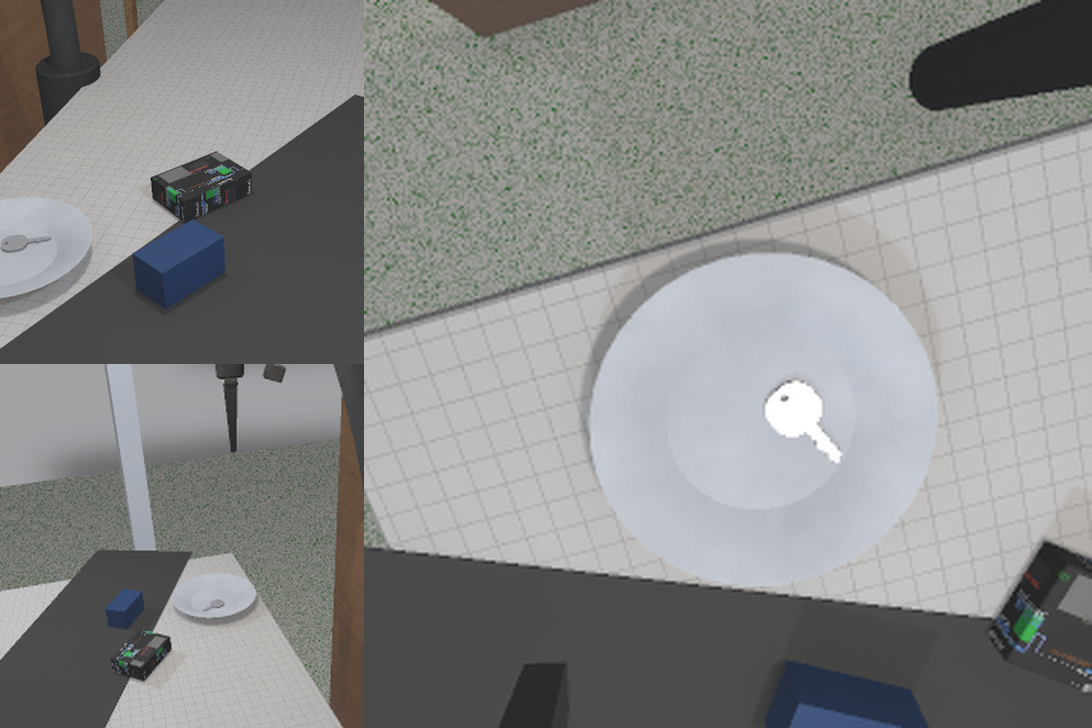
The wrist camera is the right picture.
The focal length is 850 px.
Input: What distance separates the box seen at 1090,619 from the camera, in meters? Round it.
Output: 0.41 meters
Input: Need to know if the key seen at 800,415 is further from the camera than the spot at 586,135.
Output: No
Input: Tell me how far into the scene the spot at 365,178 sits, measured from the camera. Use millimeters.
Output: 1263 millimeters
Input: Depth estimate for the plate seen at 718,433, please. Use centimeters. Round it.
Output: 40 centimeters
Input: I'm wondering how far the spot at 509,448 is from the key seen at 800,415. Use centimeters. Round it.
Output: 14 centimeters
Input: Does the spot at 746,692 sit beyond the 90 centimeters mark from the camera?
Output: No
